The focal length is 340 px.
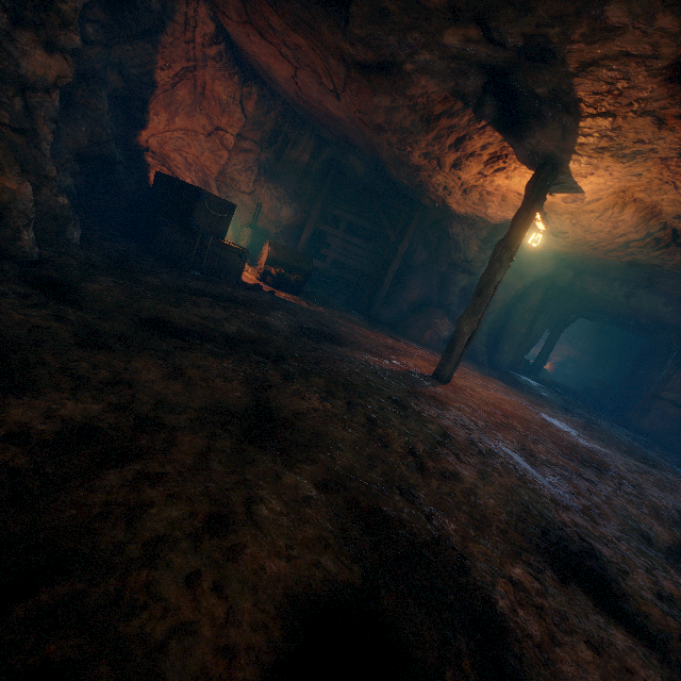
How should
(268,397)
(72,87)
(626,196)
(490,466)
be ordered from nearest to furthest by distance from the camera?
1. (268,397)
2. (490,466)
3. (72,87)
4. (626,196)

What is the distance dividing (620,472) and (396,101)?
782cm

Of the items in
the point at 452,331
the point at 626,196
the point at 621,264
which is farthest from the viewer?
the point at 452,331

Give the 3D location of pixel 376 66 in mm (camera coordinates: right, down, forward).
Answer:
(597, -4589, 5703)

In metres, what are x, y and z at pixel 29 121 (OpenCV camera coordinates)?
(-4.44, -3.12, 4.86)

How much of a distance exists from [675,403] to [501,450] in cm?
1314

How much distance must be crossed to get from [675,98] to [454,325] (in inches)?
392

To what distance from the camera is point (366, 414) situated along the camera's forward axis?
3609 mm

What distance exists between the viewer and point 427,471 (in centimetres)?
312

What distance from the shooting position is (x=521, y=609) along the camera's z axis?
79.3 inches

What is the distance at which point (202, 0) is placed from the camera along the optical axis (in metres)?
6.66

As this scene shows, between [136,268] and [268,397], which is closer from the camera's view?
[268,397]

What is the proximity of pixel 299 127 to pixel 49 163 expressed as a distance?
807 centimetres

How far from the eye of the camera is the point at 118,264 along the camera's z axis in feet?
18.6

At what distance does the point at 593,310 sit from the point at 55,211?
20962 mm

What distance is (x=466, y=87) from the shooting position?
5.61m

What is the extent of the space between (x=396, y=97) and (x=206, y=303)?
5054mm

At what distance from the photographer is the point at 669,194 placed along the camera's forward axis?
688 centimetres

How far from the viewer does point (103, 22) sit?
21.9 feet

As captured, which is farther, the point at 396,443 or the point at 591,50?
the point at 591,50

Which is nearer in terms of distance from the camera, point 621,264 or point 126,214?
point 126,214

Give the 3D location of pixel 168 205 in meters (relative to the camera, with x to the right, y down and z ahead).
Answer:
(-4.04, -3.17, 8.01)

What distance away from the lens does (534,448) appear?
5426 mm
